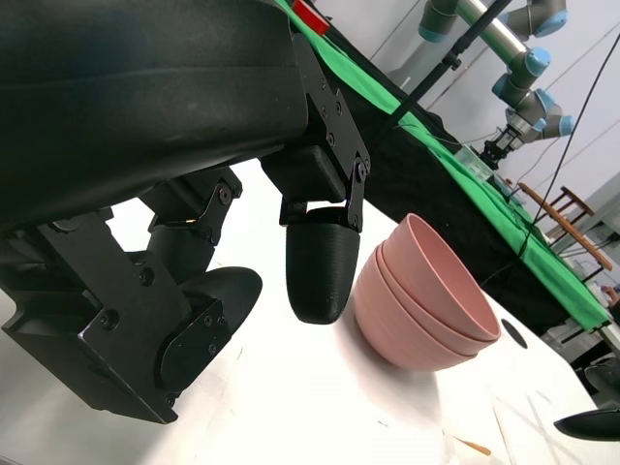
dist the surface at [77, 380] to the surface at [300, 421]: 15.7 cm
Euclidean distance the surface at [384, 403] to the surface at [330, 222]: 19.7 cm
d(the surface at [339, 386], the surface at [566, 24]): 229.3 cm
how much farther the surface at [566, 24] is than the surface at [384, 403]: 157.6 cm
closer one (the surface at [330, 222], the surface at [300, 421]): the surface at [330, 222]
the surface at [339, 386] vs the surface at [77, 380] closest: the surface at [77, 380]
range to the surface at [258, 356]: 23.3 cm
